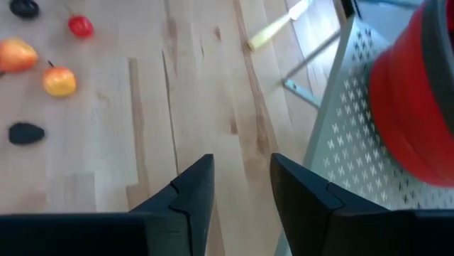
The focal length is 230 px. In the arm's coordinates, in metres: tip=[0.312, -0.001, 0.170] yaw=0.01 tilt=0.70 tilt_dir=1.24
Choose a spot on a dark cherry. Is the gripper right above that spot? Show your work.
Dark cherry: at (24, 13)
Where the gripper would land: (193, 184)
Error right in the picture ≈ -0.196 m
Error up in the picture ≈ 0.176 m
Picture right, in the arm's axes = (cos(yaw), sin(yaw)) = (cos(0.01), sin(0.01)) = (1.000, 0.010)
Picture up, in the arm's axes = (-sin(yaw), cos(yaw)) = (-0.010, 1.000)
Move = error right × picture right + error up × picture up = -0.196 × (1.000, 0.010) + 0.176 × (-0.010, 1.000) = (-0.198, 0.174) m
Target = tip + move = (0.312, -0.001) + (-0.198, 0.174) = (0.114, 0.173) m
Distance to move = √((-0.198)² + 0.174²) = 0.264 m
Lined up (within 0.02 m)? 0.264 ≥ 0.02, so no
